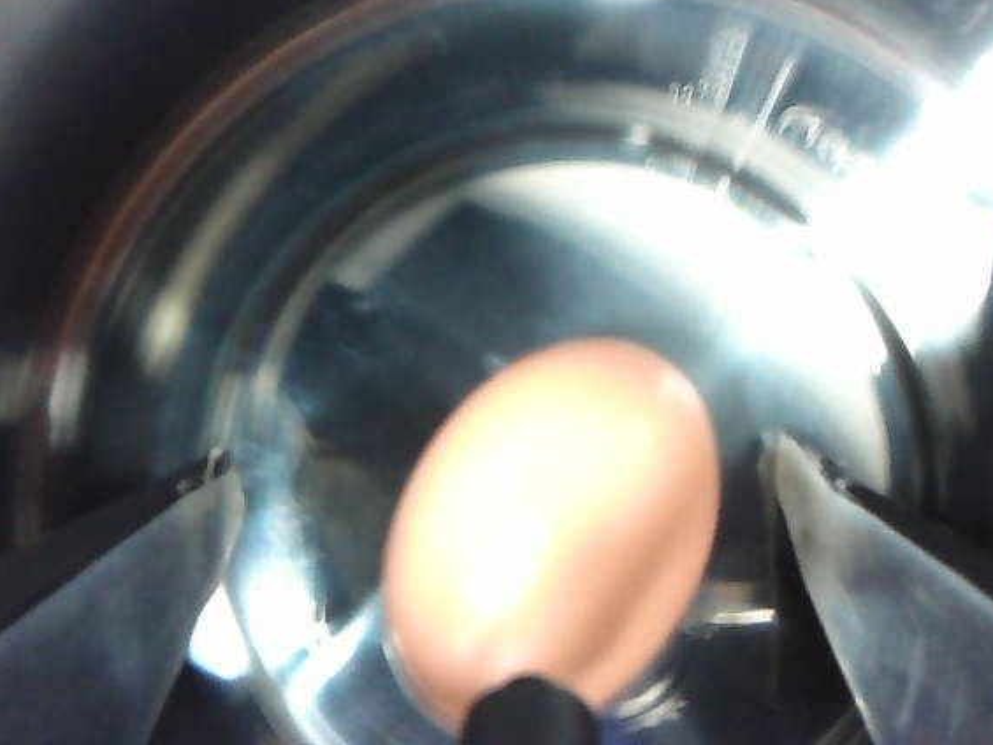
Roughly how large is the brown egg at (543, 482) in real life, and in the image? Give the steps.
Physical span ≈ 4.3 cm
Edges: (525, 357), (574, 689)
Apparent span = √((574 - 525)² + (689 - 357)²) = 336 px
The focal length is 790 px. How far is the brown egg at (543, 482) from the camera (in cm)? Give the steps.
Distance from the camera = focal length × physical span / apparent span = 790 × 4.3 / 336 = 10.1 cm
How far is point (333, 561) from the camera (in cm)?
15.5
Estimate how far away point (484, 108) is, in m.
0.152
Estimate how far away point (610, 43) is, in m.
0.141
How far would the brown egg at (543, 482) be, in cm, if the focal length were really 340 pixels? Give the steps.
Distance from the camera = focal length × physical span / apparent span = 340 × 4.3 / 336 = 4.4 cm
